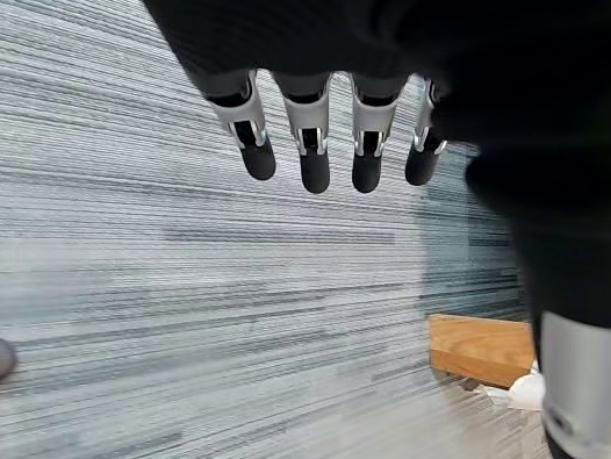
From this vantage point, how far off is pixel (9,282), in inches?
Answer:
18.4 inches or so.
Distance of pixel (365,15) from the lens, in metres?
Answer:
Depth: 0.065 metres.
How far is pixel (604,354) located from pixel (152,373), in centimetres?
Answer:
Close to 57.6 centimetres.
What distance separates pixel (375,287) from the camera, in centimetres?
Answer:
Approximately 75.7 centimetres.
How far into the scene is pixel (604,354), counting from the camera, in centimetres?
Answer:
Around 7.2 centimetres.
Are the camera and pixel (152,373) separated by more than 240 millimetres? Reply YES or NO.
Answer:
YES
